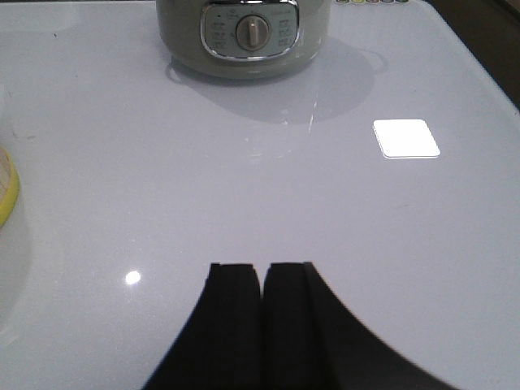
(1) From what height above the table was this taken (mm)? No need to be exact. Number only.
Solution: 309
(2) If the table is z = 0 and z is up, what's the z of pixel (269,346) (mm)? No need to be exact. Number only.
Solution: 224
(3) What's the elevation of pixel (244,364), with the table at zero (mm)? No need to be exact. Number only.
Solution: 231
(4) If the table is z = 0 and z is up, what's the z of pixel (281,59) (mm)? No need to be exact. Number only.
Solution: 45
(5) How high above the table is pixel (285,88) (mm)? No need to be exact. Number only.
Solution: 0
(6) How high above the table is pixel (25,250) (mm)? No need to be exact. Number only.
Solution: 0
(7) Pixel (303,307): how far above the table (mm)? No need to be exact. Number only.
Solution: 220
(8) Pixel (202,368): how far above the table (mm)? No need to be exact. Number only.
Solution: 234
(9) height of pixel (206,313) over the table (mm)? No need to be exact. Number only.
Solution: 224
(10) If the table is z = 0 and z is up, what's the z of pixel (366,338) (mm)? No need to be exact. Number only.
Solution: 231
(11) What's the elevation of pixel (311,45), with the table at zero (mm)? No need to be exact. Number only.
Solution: 47
